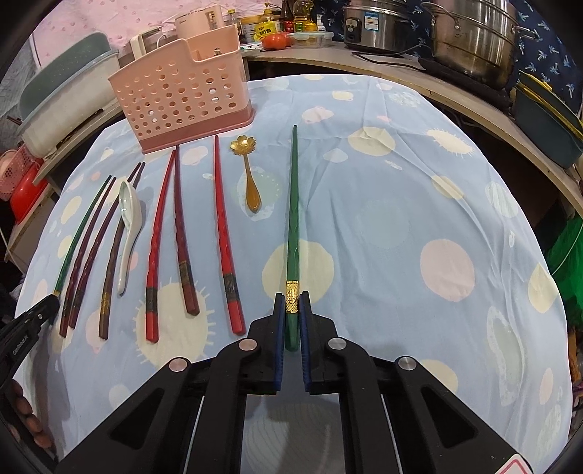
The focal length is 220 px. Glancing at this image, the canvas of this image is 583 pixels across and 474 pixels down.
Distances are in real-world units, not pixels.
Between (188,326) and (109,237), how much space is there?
15.2cm

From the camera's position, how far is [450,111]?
0.311m

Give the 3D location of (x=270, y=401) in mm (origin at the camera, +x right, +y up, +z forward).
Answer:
(-12, -84, 100)

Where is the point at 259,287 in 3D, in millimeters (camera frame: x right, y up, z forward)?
(-21, -26, 141)

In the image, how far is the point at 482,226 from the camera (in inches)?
5.50

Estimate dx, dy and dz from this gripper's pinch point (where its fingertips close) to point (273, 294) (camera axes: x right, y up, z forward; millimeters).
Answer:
(-13, 6, 9)

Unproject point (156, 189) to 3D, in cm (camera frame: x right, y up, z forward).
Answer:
(-15.3, 6.3, 21.3)

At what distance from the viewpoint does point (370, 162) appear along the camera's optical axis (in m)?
0.192

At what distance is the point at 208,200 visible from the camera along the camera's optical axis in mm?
190

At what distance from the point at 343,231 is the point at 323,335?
0.090m

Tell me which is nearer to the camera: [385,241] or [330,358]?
[330,358]

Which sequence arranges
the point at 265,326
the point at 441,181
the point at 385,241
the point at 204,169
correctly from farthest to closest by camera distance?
the point at 204,169
the point at 441,181
the point at 385,241
the point at 265,326

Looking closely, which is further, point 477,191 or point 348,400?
point 477,191

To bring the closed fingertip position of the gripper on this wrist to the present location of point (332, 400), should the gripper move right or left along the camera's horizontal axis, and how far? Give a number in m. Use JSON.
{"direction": "right", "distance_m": 0.020}

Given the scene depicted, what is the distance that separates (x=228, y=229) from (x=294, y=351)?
0.102 metres

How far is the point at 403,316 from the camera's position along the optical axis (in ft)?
0.393

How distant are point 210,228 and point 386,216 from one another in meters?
0.138

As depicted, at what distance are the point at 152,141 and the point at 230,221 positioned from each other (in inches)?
9.06

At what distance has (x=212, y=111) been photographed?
0.800 ft

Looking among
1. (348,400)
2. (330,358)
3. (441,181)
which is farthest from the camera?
(441,181)

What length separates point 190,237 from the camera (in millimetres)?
168

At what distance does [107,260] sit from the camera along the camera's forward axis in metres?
0.165

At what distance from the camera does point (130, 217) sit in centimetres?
18.6

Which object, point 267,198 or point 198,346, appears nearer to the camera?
point 198,346

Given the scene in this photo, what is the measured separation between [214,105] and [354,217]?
0.749 feet

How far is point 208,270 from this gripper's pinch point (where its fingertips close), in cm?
6.8

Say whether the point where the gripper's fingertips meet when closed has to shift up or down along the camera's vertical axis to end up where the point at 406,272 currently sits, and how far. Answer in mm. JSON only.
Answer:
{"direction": "up", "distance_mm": 19}
